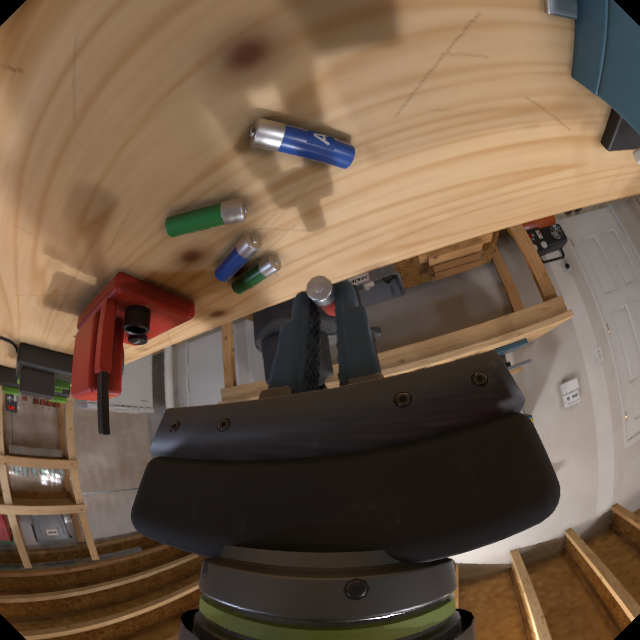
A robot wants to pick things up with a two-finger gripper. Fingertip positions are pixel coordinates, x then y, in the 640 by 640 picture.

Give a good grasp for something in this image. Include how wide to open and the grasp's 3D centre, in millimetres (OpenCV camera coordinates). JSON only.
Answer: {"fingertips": [[288, 164], [319, 107]], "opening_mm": 36, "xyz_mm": [-8, -87, 103]}

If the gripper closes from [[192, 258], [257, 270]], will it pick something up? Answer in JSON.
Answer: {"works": false, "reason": "blocked"}

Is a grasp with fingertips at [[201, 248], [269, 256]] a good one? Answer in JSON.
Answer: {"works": false, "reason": "blocked"}

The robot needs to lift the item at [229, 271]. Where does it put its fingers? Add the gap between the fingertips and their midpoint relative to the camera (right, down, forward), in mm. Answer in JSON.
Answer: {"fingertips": [[211, 273], [268, 233]], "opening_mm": 65, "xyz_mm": [-62, -48, 183]}

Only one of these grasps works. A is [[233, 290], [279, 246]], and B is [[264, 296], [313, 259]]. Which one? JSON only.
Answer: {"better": "A", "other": "misses"}

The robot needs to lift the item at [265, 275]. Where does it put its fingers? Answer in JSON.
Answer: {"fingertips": [[228, 286], [284, 251]]}

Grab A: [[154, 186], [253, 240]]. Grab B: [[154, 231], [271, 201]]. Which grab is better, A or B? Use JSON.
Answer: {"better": "B", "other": "blocked"}

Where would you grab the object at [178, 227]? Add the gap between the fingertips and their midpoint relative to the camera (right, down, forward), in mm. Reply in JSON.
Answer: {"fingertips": [[197, 192], [215, 229]], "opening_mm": 34, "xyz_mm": [-67, -64, 137]}

